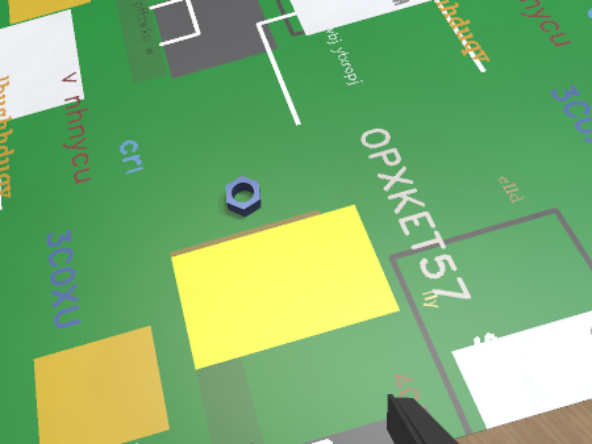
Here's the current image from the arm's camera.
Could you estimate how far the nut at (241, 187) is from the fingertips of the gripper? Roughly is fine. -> roughly 13 cm
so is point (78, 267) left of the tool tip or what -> yes
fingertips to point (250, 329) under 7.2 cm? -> no
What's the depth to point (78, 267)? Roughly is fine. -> roughly 24 cm
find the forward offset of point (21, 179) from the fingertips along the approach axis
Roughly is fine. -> roughly 14 cm
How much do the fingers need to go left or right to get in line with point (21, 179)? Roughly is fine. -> left 8 cm
